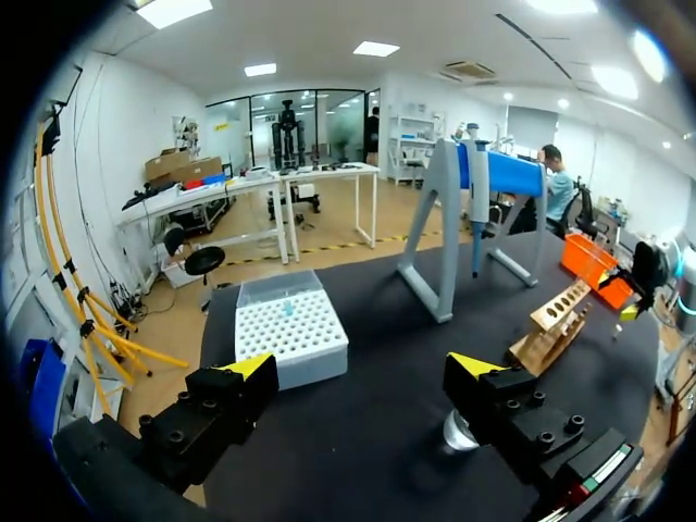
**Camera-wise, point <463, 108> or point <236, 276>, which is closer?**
Point <236, 276>

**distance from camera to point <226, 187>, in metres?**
1.39 metres

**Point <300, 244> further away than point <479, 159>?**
Yes

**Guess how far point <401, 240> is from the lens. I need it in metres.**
2.30 metres

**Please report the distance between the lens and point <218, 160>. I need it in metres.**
2.59 metres

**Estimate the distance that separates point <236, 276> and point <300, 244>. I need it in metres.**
0.72 metres

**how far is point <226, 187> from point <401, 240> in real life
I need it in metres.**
1.68 metres

